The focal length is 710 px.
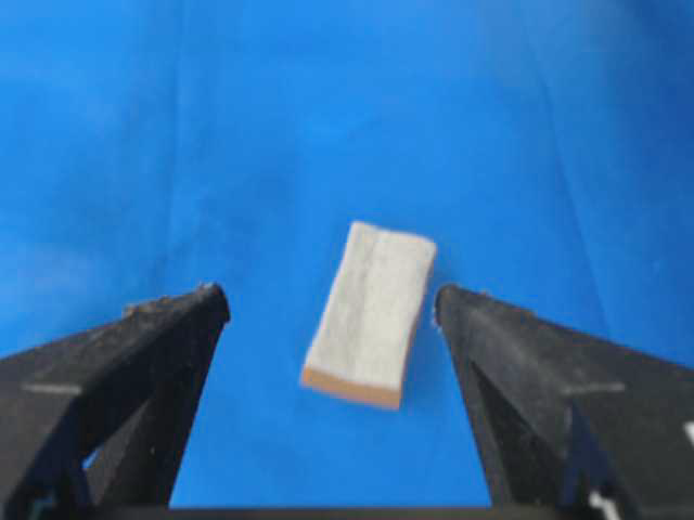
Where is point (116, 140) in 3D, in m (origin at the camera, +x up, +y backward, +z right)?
(0.097, -0.524, -0.168)

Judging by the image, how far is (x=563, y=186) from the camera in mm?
503

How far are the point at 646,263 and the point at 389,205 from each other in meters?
0.176

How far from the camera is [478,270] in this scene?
0.464 meters

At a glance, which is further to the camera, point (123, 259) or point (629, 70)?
point (629, 70)

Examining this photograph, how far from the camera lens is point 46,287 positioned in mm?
453

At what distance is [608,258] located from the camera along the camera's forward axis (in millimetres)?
470

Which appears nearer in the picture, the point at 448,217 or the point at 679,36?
the point at 448,217

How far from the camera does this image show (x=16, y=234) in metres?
0.475

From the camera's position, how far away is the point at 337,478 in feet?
1.277

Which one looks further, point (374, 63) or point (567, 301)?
point (374, 63)

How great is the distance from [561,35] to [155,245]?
0.378 m

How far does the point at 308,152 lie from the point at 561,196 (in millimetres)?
184

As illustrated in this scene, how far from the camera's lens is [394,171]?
0.510 m

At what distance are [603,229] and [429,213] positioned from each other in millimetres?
119

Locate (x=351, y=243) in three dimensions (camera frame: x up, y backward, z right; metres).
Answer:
(0.017, -0.445, 0.006)

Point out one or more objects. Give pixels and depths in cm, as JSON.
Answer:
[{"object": "sponge", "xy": [371, 312], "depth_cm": 41.7}]

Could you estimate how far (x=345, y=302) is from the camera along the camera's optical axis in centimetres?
42.0
